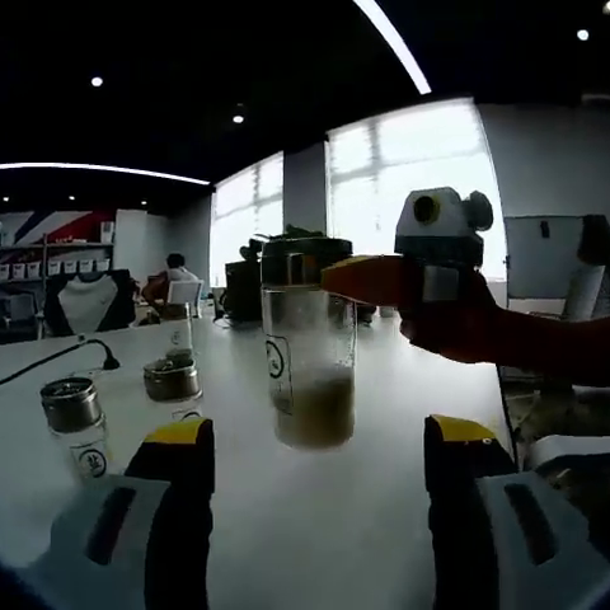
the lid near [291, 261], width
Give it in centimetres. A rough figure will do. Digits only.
2
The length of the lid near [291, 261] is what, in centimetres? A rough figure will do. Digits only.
4
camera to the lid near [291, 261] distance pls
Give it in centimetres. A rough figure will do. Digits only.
13
